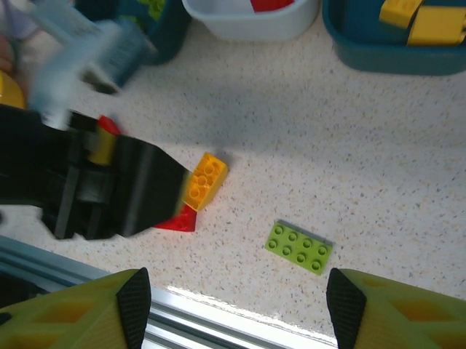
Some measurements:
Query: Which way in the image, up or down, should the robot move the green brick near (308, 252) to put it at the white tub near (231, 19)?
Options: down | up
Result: up
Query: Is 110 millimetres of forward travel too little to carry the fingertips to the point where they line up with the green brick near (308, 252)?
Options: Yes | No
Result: Yes
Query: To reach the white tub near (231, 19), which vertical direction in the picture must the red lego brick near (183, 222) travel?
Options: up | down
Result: up
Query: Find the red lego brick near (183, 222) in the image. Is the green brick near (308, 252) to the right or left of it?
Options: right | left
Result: right
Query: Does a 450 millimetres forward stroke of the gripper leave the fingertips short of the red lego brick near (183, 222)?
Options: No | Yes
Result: No
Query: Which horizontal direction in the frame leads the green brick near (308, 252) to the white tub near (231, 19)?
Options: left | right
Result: left
